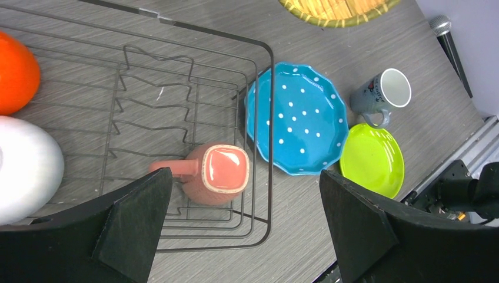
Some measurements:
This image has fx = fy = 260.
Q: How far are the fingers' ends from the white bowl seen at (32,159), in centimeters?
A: 24.5
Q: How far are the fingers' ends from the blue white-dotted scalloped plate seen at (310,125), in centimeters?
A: 32.5
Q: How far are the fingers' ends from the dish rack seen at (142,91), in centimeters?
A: 28.7
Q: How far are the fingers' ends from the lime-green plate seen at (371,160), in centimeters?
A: 41.0
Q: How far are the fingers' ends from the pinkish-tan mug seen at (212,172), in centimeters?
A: 11.2
